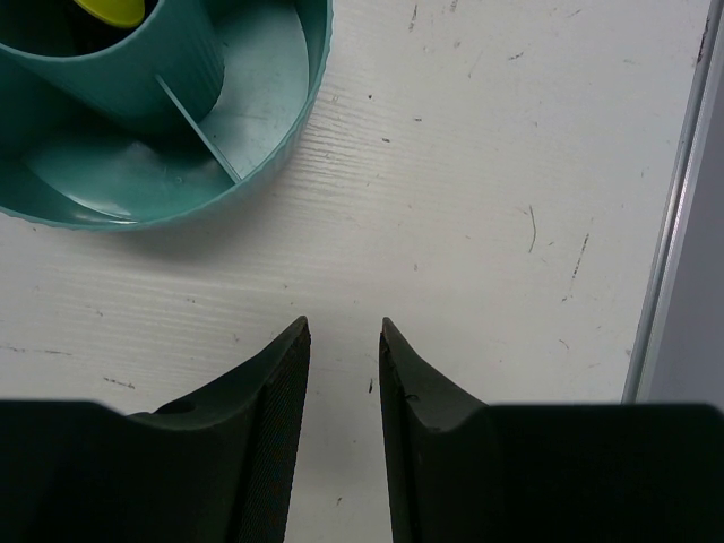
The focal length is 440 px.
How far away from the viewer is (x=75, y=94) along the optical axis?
0.472 ft

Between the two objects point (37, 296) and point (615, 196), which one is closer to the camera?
point (37, 296)

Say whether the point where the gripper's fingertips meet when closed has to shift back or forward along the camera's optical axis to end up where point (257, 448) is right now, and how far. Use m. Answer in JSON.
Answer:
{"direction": "back", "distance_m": 0.069}

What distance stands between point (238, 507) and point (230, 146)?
179 millimetres

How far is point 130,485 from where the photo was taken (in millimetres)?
44

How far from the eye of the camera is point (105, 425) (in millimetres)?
39

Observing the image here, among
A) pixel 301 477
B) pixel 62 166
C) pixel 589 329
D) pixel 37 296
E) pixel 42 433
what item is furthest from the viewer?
pixel 589 329

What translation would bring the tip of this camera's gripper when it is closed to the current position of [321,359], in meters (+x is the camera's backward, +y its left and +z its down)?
(-0.105, 0.017, 0.030)

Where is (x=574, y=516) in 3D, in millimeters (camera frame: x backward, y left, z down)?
(-29, -14, 16)

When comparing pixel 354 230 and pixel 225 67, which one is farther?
pixel 354 230

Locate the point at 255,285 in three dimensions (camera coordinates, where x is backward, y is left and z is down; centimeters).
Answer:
(-24.3, 5.9, 0.4)

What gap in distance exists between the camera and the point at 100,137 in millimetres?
203

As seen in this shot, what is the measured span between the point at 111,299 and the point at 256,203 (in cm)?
9.1

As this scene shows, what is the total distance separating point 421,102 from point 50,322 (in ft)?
0.758

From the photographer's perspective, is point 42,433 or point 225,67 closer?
point 42,433

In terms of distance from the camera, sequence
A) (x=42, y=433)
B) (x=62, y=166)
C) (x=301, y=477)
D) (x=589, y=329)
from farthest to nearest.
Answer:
(x=589, y=329) > (x=301, y=477) > (x=62, y=166) > (x=42, y=433)

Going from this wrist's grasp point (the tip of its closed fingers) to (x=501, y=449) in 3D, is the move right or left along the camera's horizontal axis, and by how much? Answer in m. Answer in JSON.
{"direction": "right", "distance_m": 0.017}

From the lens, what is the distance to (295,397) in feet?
0.412

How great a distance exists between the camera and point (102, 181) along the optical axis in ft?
0.668

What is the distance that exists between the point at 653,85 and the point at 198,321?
0.310 m

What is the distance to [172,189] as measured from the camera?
0.213m

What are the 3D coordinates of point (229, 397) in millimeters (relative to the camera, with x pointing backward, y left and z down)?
(-83, 25, 22)

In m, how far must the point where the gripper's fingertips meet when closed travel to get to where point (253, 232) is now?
0.113

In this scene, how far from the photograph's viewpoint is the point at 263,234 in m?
0.241

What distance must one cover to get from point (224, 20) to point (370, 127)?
0.289ft

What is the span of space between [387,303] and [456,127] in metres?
0.109

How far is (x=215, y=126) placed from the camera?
21.0 cm
